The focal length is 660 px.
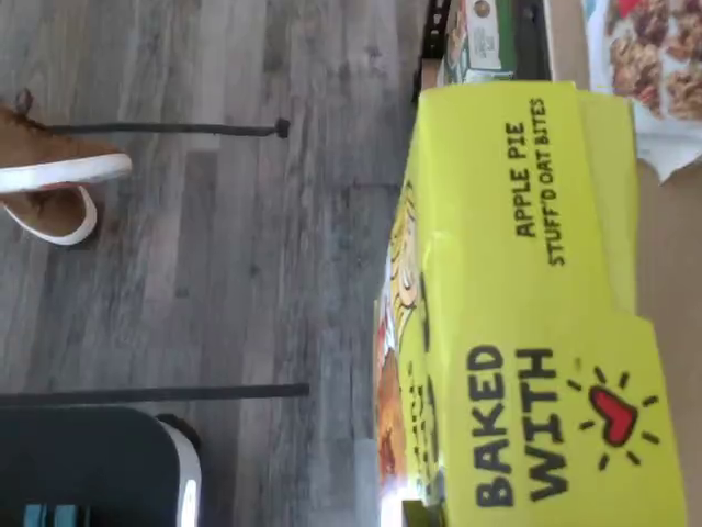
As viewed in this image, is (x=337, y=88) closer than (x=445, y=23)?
No

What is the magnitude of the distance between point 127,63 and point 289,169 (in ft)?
1.218

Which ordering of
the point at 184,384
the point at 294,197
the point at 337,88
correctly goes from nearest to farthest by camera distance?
1. the point at 184,384
2. the point at 294,197
3. the point at 337,88

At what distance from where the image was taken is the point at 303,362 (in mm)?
1011

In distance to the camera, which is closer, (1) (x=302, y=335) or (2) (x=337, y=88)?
(1) (x=302, y=335)

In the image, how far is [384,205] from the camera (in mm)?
1108

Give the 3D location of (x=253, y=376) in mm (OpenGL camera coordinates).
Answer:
(-162, -152, -1003)

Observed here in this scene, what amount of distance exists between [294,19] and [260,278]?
52.0 centimetres

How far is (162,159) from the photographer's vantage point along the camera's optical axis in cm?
113.8

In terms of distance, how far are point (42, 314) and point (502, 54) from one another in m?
0.785

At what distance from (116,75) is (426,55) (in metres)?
0.557

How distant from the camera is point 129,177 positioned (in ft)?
3.693

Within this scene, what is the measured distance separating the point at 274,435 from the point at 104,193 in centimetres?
49.9

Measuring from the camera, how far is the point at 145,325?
103.2 cm

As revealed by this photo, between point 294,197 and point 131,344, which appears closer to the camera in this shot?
point 131,344

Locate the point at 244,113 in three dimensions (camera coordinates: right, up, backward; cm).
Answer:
(-20.6, 28.6, -117.2)

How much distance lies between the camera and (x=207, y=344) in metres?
1.021

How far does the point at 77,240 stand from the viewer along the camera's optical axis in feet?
3.508

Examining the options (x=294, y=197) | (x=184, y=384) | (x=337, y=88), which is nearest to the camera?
(x=184, y=384)

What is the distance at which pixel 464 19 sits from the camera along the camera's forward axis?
2.966 feet

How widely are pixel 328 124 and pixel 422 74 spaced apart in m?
0.185

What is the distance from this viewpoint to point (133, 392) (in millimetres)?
994

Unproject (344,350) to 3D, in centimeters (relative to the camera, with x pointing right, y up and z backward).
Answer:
(-2.4, -11.6, -101.8)
